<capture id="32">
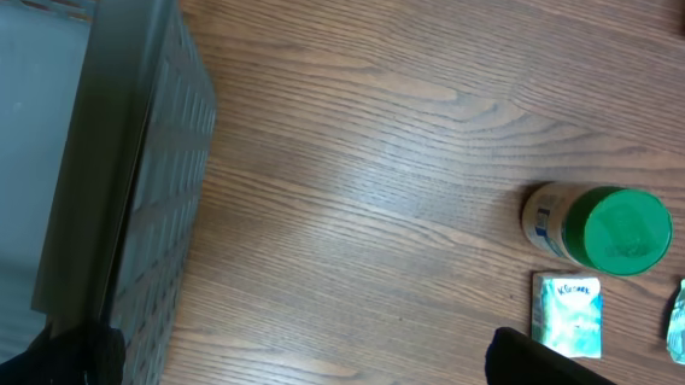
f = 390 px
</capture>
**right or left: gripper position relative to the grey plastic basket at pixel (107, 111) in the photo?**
right

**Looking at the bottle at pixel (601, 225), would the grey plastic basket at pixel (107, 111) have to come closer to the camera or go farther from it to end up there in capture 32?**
farther

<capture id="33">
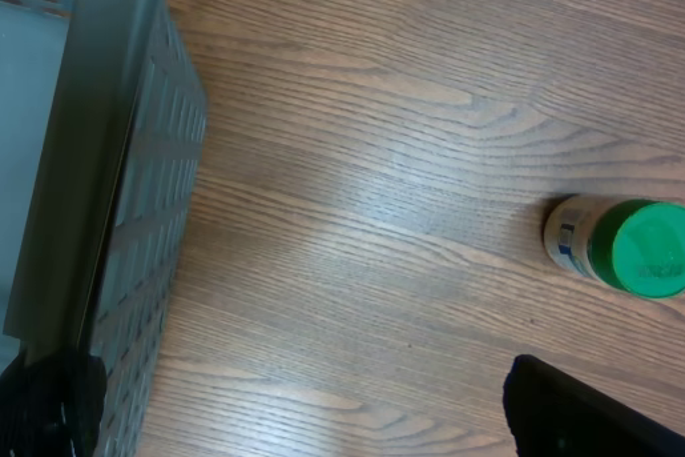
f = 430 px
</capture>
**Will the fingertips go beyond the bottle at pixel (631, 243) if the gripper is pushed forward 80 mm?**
no

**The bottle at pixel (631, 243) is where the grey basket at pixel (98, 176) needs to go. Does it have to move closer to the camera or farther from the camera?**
farther

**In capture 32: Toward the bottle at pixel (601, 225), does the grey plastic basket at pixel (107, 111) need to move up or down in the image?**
down

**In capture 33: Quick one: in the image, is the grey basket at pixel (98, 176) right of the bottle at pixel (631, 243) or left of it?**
left

